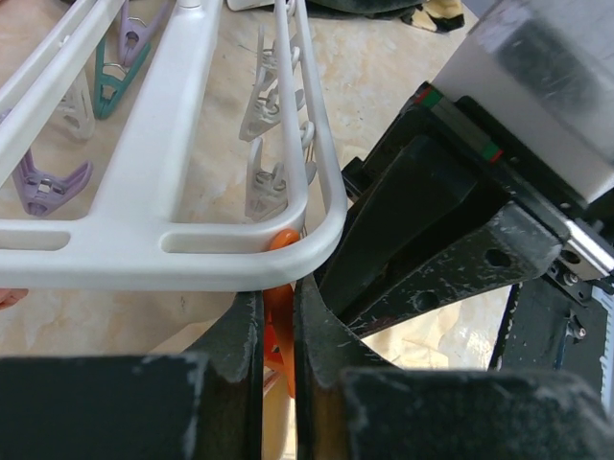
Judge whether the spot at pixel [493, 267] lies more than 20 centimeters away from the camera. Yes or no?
no
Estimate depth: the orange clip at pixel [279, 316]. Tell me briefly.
Roughly 12.8 centimeters.
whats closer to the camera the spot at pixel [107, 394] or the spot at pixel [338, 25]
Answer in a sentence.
The spot at pixel [107, 394] is nearer.
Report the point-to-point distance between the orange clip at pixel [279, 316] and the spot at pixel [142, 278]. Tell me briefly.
4.3 centimeters or so.
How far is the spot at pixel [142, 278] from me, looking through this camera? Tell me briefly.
10.9 centimeters or so.
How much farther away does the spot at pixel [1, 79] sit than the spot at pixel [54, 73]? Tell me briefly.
9.9 centimeters.
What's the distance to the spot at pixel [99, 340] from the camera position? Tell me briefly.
Roughly 22.5 centimeters from the viewpoint.
